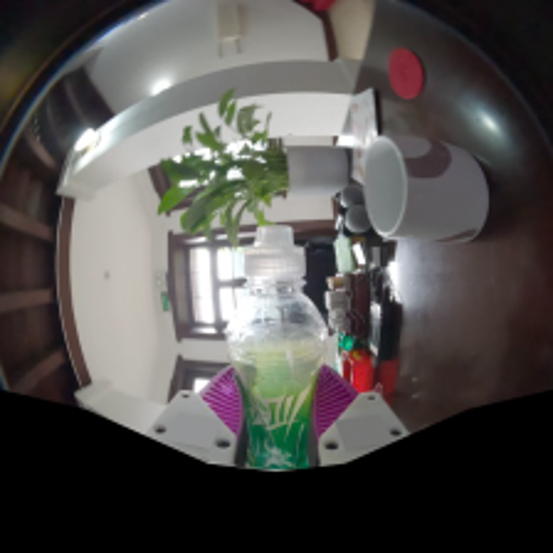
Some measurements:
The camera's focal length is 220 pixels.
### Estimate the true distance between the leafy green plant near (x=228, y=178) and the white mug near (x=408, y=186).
roughly 551 millimetres

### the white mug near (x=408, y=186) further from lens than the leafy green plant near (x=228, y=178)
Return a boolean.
false

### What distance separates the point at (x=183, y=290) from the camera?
roughly 3722 millimetres

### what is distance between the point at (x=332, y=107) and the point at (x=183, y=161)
roughly 969 millimetres

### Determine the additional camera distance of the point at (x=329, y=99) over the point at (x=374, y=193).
roughly 683 millimetres

